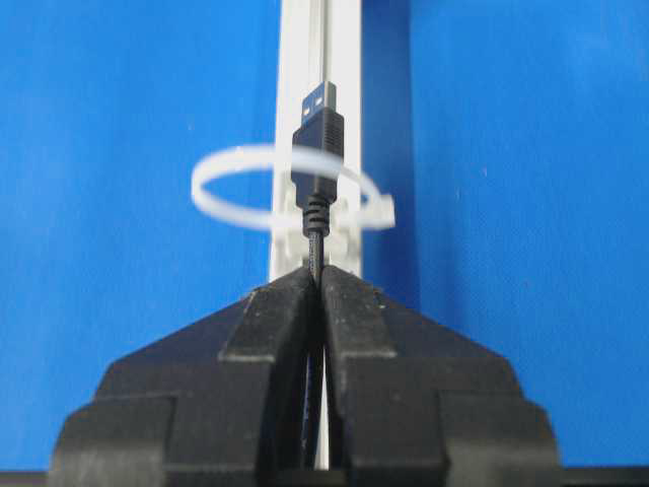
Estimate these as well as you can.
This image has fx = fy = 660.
1. Tell me the distance from the viewpoint to the plug seen at column 317, row 136. Give it in mm.
156 mm
2. how far away is the point at column 616, row 390 from the camera in this shot
Give it in mm.
220 mm
3. From the camera's point of view, which is nearer: the point at column 62, row 207 or the point at column 391, row 441?
the point at column 391, row 441
